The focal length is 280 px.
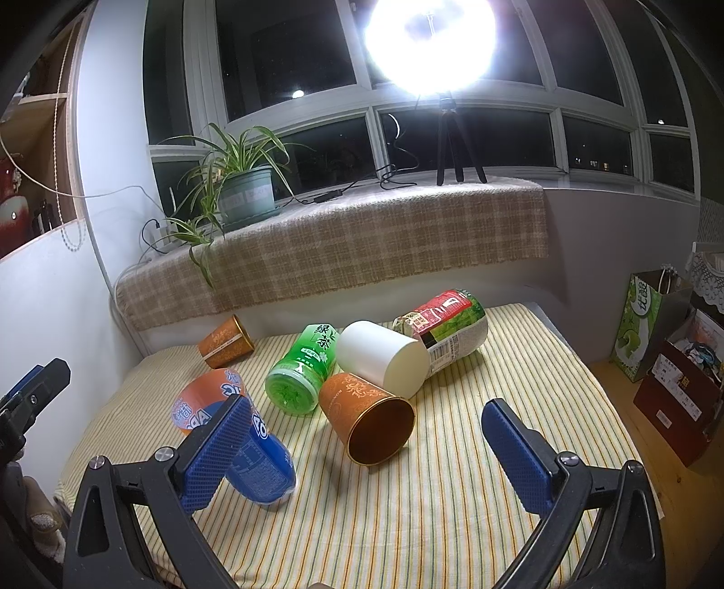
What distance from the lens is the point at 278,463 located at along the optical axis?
0.198 metres

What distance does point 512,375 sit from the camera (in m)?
0.298

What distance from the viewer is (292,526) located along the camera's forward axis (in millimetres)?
188

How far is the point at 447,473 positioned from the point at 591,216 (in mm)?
558

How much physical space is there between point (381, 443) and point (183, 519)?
0.233m

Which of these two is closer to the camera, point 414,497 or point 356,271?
point 414,497

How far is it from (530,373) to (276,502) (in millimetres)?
315

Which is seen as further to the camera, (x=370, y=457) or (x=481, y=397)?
(x=481, y=397)

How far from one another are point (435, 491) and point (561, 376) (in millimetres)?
205

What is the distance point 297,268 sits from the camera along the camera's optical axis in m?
0.463

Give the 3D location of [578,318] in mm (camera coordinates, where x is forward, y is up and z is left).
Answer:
(490, -12, -479)

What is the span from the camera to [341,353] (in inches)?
12.89

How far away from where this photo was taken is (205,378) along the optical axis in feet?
0.629

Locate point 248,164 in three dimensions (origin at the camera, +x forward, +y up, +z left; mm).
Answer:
(514, 325, 253)

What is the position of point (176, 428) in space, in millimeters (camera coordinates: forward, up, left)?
(304, -163, 264)

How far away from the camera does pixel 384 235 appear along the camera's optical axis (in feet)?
1.436

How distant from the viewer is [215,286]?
0.482 m

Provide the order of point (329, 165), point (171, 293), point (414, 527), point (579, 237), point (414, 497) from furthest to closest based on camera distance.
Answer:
point (329, 165) → point (171, 293) → point (579, 237) → point (414, 497) → point (414, 527)

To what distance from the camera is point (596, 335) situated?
1.678 feet

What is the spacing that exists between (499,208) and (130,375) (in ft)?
2.647

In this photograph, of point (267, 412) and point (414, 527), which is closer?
point (414, 527)

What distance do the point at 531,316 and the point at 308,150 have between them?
44.22 inches

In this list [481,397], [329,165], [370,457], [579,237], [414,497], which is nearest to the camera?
[414,497]
